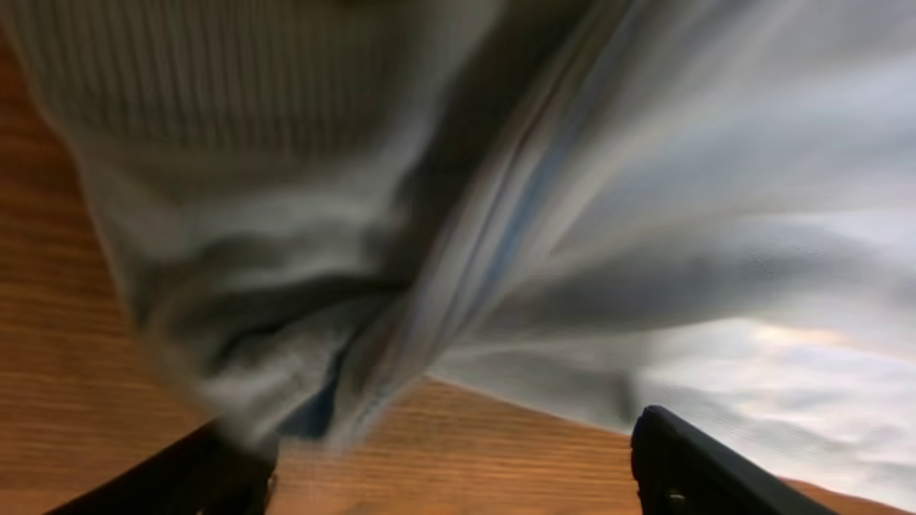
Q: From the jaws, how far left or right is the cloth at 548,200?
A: Maybe 0.6 inches to the right.
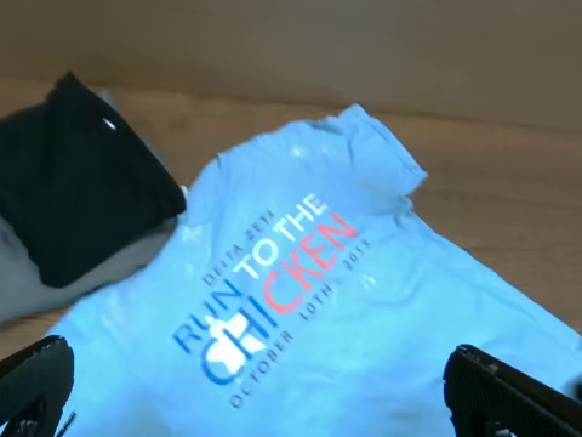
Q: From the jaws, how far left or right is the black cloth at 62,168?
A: Maybe 9.2 inches to the left.
